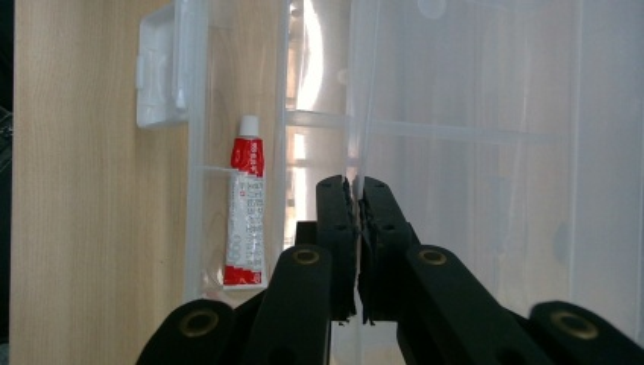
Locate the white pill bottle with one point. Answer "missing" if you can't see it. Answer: missing
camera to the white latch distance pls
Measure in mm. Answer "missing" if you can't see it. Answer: About 199 mm.
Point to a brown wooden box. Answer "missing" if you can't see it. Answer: missing
